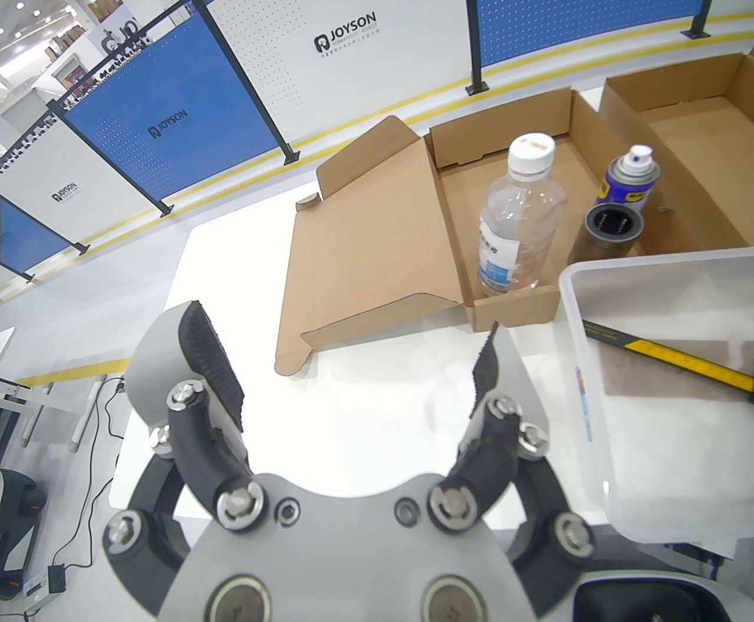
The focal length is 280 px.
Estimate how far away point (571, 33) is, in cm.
164.5
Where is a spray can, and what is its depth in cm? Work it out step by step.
Position in the image: (632, 175)
Edge pixels: (621, 204), (643, 145)
Size in the image = √((643 - 621)² + (204 - 145)²) = 63 px
Actual size ≈ 5.4 cm
Depth = focal length · actual size / size in the image = 280 · 5.4 / 63 = 24.0 cm
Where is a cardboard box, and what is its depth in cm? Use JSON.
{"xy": [386, 249], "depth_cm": 38.2}
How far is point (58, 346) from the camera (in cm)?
224.6
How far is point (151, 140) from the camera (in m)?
2.203
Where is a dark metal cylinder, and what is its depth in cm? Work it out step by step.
Position in the image: (611, 227)
Edge pixels: (581, 227), (629, 249)
Size in the image = √((629 - 581)² + (249 - 227)²) = 53 px
Actual size ≈ 4.8 cm
Depth = focal length · actual size / size in the image = 280 · 4.8 / 53 = 25.4 cm
